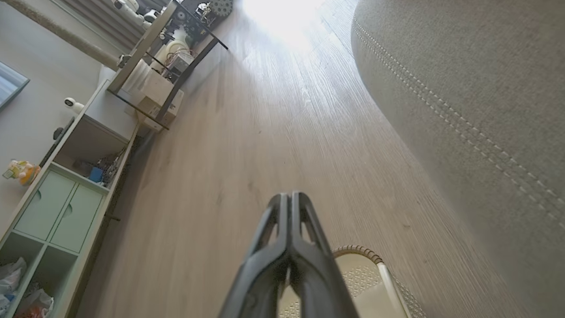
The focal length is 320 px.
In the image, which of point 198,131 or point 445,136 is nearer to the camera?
point 445,136

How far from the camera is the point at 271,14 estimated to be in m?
1.978

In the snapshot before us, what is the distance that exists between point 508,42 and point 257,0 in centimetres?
259.9

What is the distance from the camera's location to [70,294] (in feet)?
4.804

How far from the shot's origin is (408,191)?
0.623 m

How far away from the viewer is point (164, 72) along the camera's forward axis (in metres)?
2.692

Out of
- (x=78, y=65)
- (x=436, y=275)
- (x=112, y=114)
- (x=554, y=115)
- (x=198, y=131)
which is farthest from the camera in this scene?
(x=78, y=65)

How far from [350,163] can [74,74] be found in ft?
9.462

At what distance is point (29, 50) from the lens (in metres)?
2.596

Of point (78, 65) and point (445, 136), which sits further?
point (78, 65)

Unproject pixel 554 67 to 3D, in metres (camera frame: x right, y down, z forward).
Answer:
(0.141, -0.047, 0.162)

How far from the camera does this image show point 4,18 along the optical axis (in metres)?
2.611

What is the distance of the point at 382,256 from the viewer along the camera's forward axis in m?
0.595

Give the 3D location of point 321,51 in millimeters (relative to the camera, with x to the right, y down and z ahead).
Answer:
(147, -399, 1203)

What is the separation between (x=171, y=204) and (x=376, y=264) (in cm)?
130.6

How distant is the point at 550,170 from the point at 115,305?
1675 mm

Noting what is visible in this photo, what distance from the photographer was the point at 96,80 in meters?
2.913

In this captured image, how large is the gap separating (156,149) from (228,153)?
47.63 inches

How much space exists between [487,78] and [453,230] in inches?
15.62

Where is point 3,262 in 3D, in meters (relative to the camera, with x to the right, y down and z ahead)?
(-1.283, 0.475, 1.491)

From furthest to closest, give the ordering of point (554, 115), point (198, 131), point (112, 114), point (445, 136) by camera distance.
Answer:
point (112, 114)
point (198, 131)
point (445, 136)
point (554, 115)

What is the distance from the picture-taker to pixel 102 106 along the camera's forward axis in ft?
7.337

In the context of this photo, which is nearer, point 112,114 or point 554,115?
point 554,115
